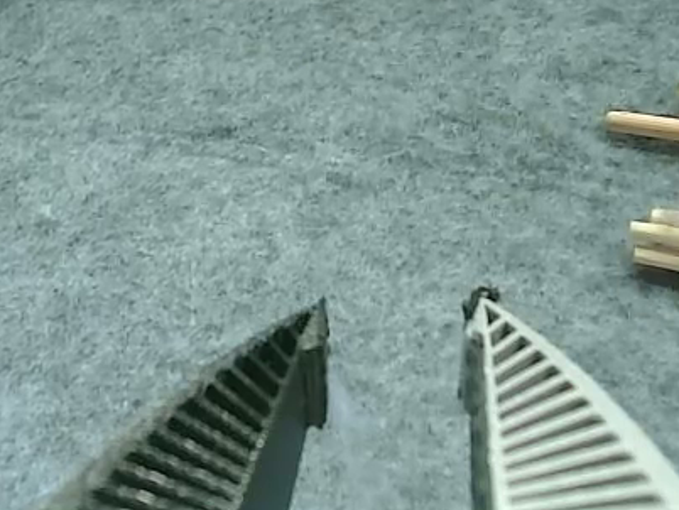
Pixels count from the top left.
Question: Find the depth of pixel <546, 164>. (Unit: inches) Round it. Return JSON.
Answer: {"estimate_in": 8}

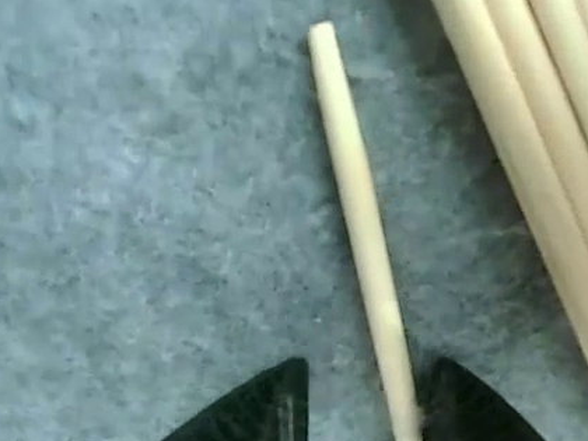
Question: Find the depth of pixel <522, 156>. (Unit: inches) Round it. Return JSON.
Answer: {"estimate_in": 4}

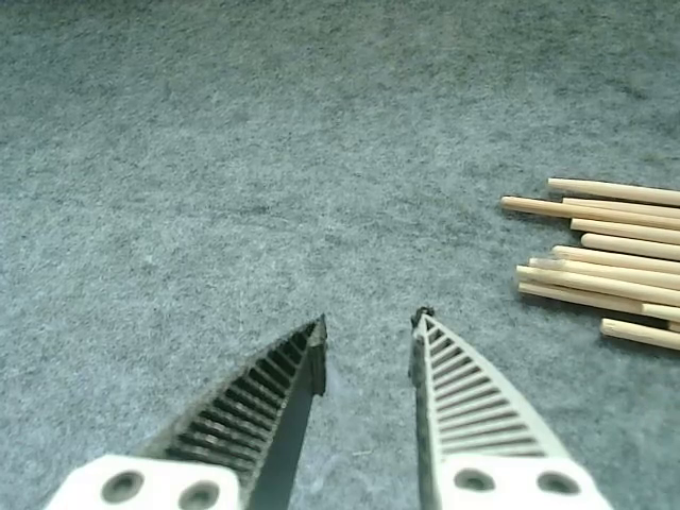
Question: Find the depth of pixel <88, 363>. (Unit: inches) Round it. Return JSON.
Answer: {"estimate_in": 8}

